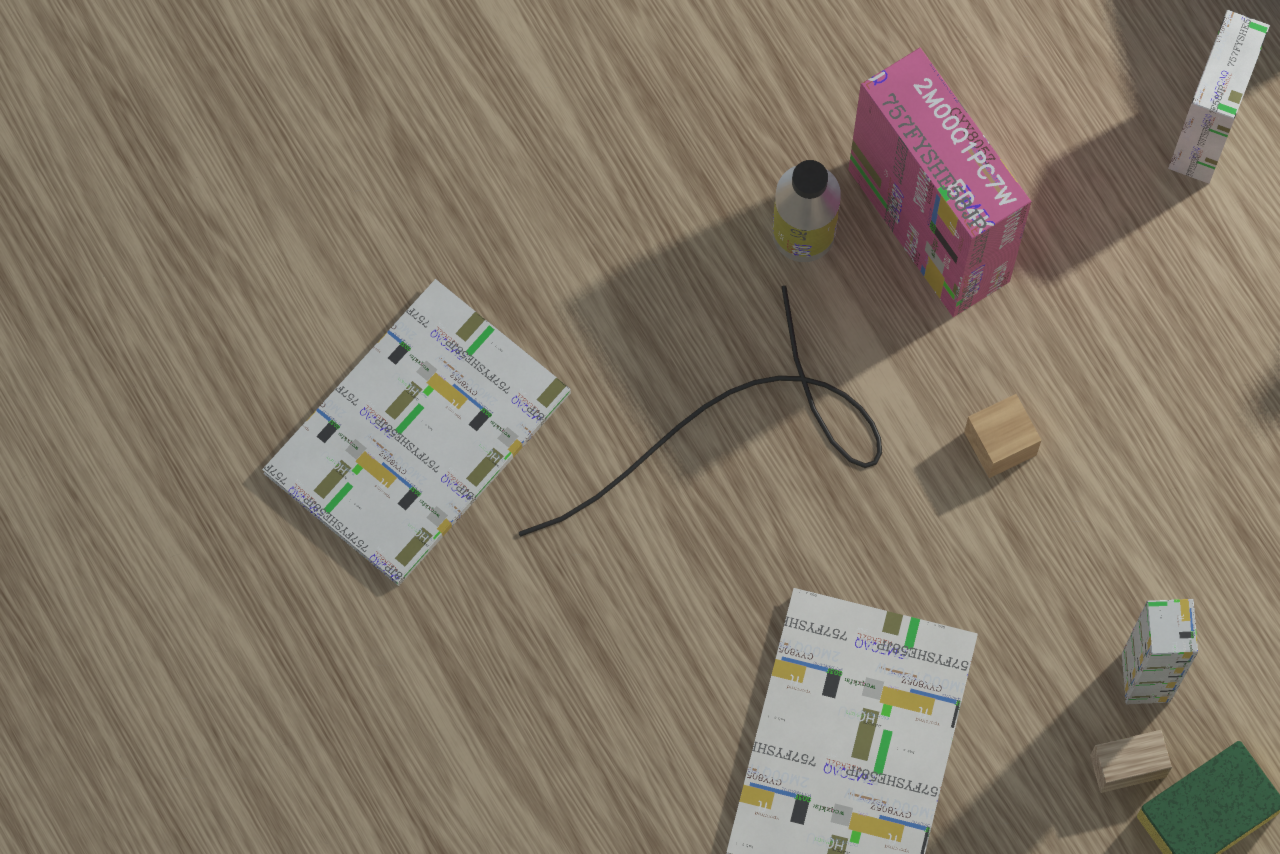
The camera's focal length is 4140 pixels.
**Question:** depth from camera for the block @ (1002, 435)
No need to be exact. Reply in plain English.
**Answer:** 11 ft or so.

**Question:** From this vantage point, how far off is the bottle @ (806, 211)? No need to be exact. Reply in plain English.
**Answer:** I'd estimate 11 ft.

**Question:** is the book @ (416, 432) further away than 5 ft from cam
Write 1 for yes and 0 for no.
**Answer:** 1

